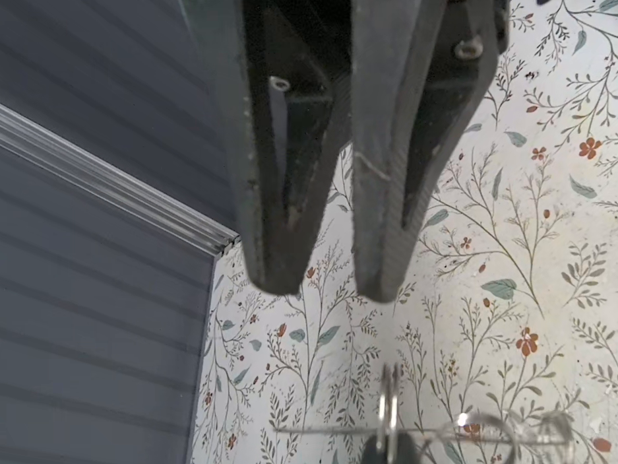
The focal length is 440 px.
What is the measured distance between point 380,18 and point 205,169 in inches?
28.29

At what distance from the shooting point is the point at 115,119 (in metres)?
0.702

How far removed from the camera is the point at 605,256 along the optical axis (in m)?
0.297

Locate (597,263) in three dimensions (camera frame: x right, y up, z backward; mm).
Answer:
(215, -22, -300)

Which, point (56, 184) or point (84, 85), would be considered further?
point (56, 184)

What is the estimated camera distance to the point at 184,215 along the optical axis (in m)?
0.825

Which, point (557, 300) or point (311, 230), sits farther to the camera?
point (557, 300)

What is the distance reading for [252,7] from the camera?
9.6cm

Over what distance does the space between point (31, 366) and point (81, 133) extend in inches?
12.33

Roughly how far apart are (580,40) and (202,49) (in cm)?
43.5

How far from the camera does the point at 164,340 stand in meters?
0.716

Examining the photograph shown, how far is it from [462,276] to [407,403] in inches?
4.51

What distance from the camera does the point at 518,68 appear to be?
1.449ft

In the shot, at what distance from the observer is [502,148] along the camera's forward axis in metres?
0.415

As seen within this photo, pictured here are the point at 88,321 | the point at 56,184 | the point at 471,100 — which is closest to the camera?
the point at 471,100

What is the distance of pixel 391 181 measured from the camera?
0.276ft

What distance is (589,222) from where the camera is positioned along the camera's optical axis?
0.316 m

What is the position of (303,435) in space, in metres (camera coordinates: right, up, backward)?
(-0.001, -0.190, -0.468)

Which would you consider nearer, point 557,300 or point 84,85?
point 557,300

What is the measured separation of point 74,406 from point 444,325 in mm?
457

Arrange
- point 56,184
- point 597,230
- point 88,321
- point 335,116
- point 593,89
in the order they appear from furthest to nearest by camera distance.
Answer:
point 56,184 → point 88,321 → point 593,89 → point 597,230 → point 335,116

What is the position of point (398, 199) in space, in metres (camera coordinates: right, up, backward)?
(0.019, 0.006, -0.088)

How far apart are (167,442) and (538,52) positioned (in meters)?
0.643
